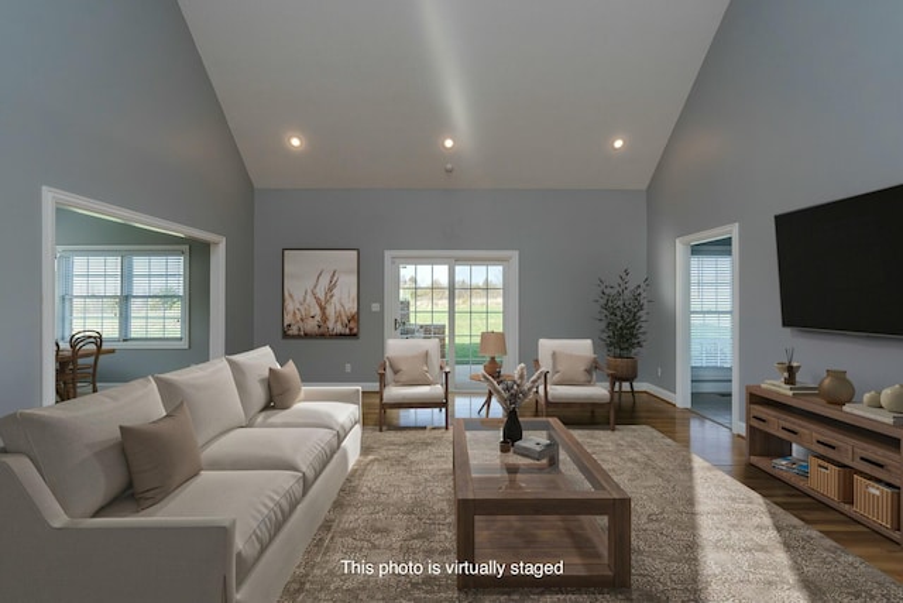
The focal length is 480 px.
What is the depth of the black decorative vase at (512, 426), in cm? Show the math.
Opposite edges: (513, 407), (513, 444)
True span ≈ 24.0 cm
Span in pixels = 444 − 407 = 37 px
Depth = focal length × true span ÷ span in pixels = 480 × 24.0 ÷ 37 = 311.4 cm
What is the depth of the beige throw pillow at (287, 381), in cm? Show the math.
Opposite edges: (287, 361), (287, 409)
True span ≈ 36.7 cm
Span in pixels = 409 − 361 = 48 px
Depth = focal length × true span ÷ span in pixels = 480 × 36.7 ÷ 48 = 367.0 cm
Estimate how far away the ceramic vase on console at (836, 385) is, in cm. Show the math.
Opposite edges: (818, 387), (855, 387)
True span ≈ 24.3 cm
Span in pixels = 855 − 818 = 37 px
Depth = focal length × true span ÷ span in pixels = 480 × 24.3 ÷ 37 = 315.2 cm
